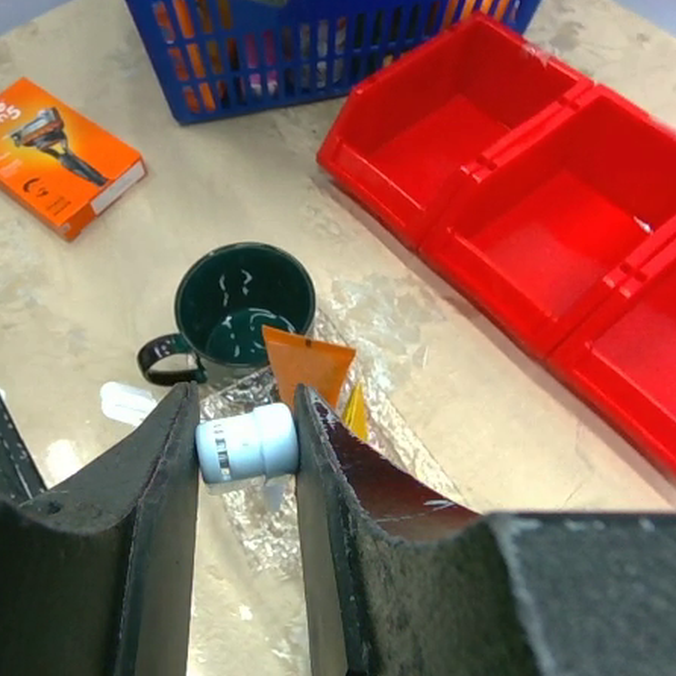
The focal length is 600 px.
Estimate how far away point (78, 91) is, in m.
0.607
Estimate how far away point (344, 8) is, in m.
0.473
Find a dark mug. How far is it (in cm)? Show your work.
Position in the image: (244, 287)
Endpoints: (147, 378), (298, 261)
Span in the image = sqrt((298 - 147)^2 + (378 - 261)^2) = 191 px
Actual span ≈ 12.5 cm
Depth = focal length * actual span / span in the image = 600 * 12.5 / 191 = 39.3 cm
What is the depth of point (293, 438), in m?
0.125
